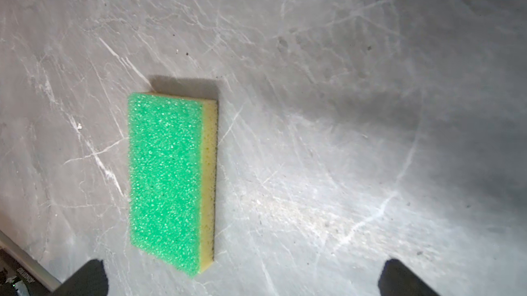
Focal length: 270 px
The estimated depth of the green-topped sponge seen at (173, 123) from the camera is 182 mm.
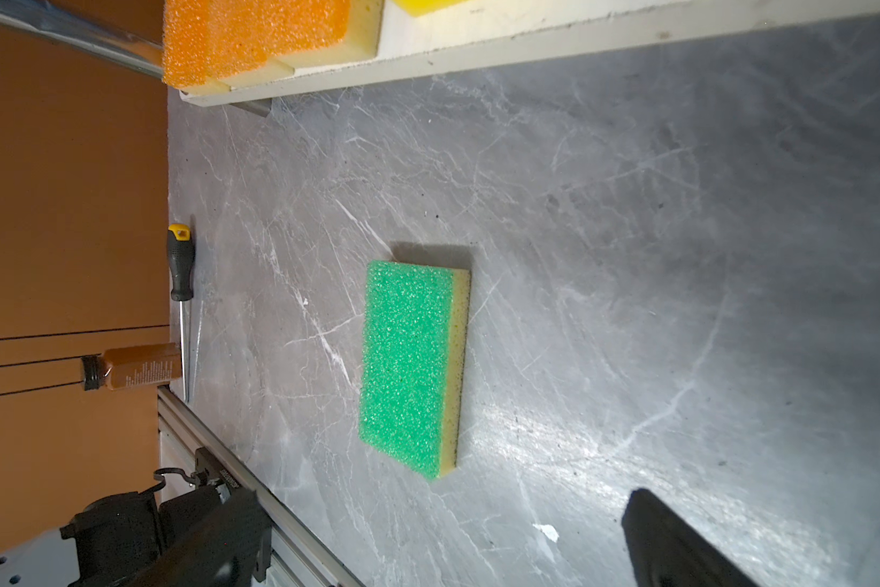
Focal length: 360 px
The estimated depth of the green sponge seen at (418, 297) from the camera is 209 mm.
